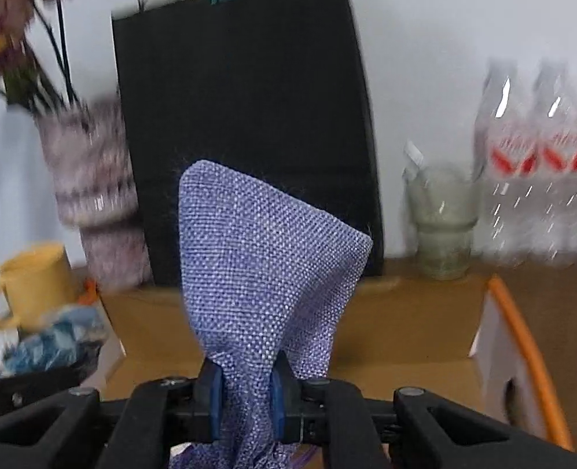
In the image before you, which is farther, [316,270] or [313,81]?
[313,81]

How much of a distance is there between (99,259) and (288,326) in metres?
0.46

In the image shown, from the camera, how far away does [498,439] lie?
0.07m

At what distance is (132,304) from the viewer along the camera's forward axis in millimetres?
353

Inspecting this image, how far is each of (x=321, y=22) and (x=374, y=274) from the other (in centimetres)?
24.0

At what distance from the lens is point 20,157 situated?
2.083ft

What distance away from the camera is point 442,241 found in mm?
445

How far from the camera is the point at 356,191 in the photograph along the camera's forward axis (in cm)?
39.1

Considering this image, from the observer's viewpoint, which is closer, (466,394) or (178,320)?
(466,394)

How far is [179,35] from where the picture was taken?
15.33 inches

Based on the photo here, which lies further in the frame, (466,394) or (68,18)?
(68,18)

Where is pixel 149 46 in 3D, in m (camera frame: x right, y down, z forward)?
(-0.139, -0.196, 0.398)

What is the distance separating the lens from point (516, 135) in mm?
391

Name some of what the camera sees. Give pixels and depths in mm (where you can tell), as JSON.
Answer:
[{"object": "purple woven cloth pouch", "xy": [268, 259], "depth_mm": 125}, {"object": "glass", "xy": [441, 219]}]

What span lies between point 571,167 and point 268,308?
41.4 cm

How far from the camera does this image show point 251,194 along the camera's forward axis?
0.415 ft

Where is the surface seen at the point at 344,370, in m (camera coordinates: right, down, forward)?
(0.046, 0.106, 0.326)

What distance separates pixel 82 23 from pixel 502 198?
0.58 metres
